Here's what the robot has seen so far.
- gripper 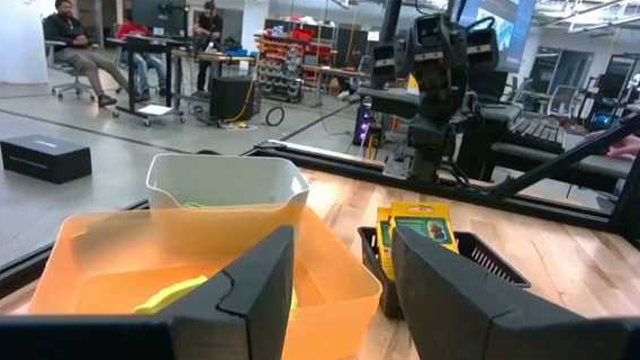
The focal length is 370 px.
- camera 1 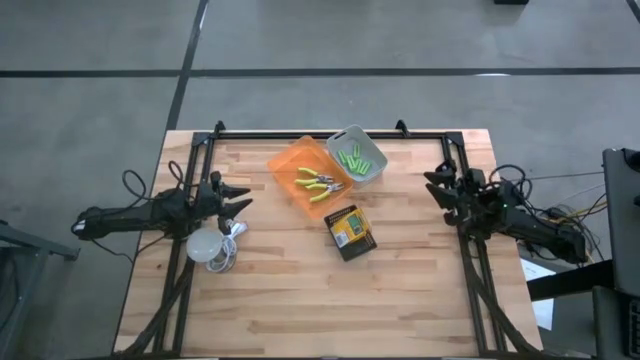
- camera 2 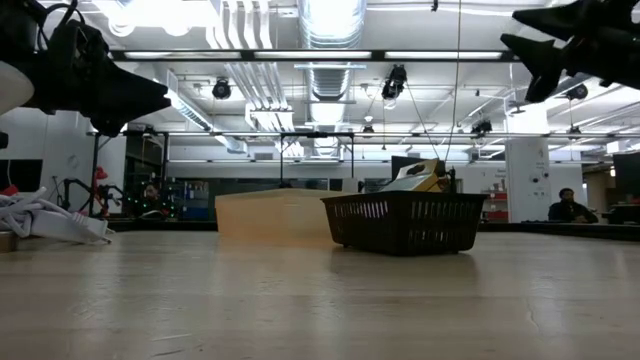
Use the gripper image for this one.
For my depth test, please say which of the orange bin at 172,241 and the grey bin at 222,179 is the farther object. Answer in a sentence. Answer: From the camera's viewpoint, the farther of the orange bin at 172,241 and the grey bin at 222,179 is the grey bin.
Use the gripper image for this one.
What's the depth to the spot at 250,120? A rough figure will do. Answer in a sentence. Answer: The distance between the camera and the spot at 250,120 comes out to 3.7 m.
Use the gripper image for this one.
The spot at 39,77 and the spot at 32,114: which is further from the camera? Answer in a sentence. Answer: Between the spot at 39,77 and the spot at 32,114, the object deeper in the scene is the spot at 39,77.
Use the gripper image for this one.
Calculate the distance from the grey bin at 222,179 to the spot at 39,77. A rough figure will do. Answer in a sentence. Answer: Going straight from the grey bin at 222,179 to the spot at 39,77 covers 4.5 m.
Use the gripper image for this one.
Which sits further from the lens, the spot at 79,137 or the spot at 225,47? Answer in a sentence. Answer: Comparing the spot at 225,47 with the spot at 79,137, the object at greater depth is the spot at 225,47.
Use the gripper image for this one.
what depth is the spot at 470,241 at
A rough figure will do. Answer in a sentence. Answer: The distance between the lens and the spot at 470,241 is 0.5 m.
